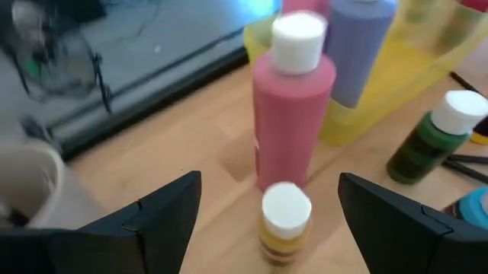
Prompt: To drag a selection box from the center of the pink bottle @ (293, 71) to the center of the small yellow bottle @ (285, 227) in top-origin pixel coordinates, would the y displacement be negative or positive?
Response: Positive.

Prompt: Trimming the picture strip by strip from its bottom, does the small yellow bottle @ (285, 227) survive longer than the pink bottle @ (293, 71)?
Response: No.

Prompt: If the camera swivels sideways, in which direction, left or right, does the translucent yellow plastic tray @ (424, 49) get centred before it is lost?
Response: Right.

